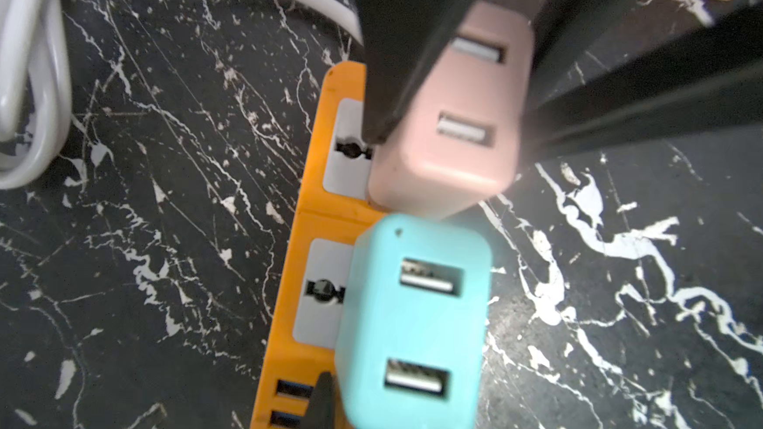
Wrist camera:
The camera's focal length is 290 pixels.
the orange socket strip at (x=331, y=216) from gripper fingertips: 54 millimeters
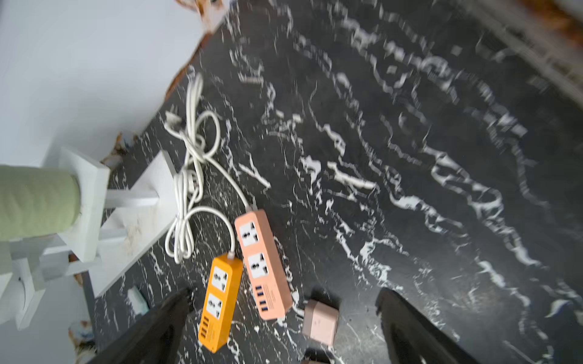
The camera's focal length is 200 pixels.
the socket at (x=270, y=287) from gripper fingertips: 246 millimeters
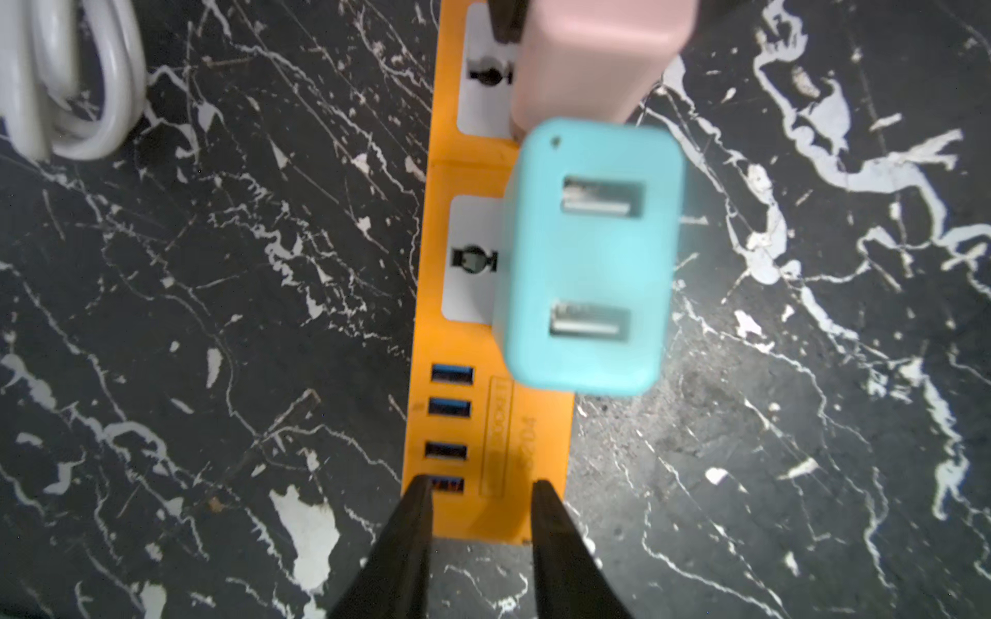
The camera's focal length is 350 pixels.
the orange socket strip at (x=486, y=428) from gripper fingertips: 20 millimeters
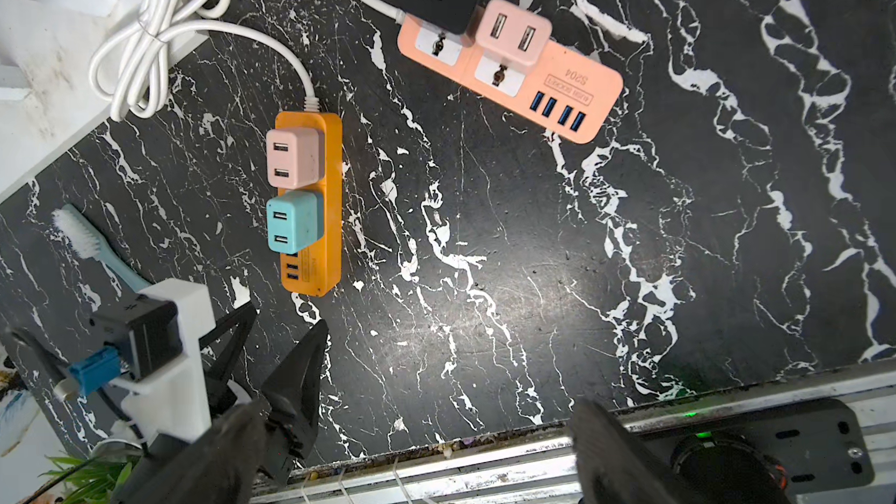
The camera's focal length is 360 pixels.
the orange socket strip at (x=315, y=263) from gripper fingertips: 257 millimeters
